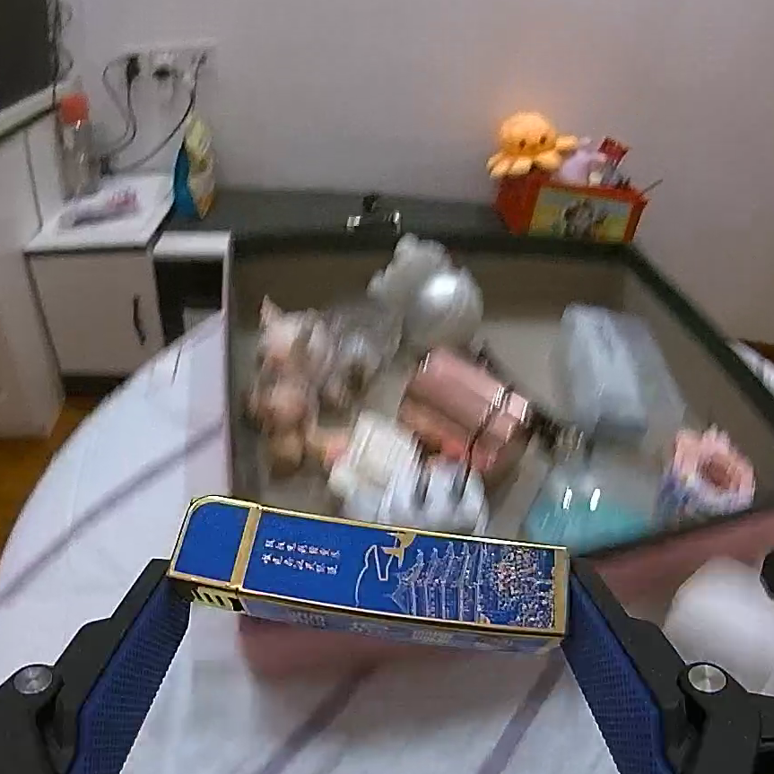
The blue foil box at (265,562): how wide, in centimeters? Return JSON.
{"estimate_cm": 2.2}
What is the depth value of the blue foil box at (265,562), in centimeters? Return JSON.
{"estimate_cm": 10.1}
